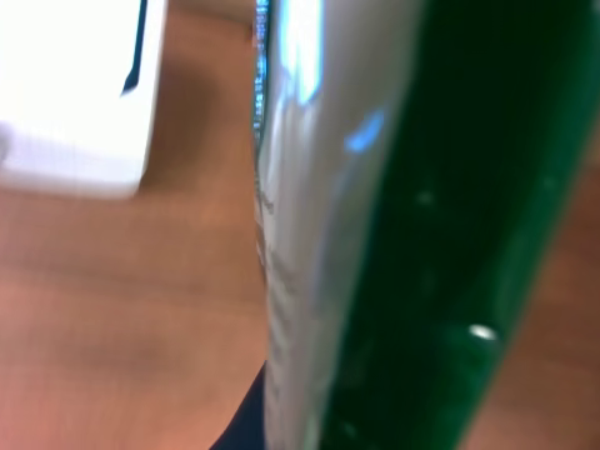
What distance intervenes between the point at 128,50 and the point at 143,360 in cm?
17.2

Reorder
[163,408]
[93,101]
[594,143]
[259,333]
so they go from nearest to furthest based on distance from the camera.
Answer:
[93,101] → [163,408] → [259,333] → [594,143]

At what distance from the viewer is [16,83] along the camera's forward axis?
0.194 metres

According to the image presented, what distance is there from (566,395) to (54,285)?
41.1 centimetres

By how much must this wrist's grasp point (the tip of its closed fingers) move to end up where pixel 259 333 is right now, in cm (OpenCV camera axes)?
(-2.6, 3.6, 16.9)

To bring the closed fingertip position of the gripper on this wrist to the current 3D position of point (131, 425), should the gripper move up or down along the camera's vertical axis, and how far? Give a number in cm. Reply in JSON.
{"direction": "down", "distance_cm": 7.4}

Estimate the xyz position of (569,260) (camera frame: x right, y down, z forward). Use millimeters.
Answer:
(285, 38, 425)

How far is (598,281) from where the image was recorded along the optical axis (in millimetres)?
432

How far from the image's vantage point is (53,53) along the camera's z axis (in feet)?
0.659

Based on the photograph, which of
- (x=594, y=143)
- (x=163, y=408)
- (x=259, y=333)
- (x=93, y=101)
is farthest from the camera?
(x=594, y=143)

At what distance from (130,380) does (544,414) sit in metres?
0.327

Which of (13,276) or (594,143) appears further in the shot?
(594,143)

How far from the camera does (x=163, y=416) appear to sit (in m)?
0.225

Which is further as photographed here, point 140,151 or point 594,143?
point 594,143

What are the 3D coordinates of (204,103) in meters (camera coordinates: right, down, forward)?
(-0.073, -0.093, 0.309)

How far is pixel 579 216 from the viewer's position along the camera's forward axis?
46.1 cm

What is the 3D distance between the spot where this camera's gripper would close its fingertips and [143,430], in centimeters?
16.9

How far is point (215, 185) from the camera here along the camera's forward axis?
28.9 cm

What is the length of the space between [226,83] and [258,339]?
200 mm

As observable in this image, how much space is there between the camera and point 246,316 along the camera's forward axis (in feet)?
0.869

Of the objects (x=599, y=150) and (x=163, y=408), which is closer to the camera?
(x=163, y=408)

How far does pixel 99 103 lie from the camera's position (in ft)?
0.680

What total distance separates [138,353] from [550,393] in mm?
338

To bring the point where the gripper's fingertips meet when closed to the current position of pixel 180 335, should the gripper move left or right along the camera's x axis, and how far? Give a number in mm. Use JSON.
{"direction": "left", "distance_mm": 72}

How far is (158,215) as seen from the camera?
0.869 feet

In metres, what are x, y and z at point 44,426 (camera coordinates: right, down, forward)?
(-0.129, 0.102, 0.203)

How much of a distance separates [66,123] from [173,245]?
0.094 metres
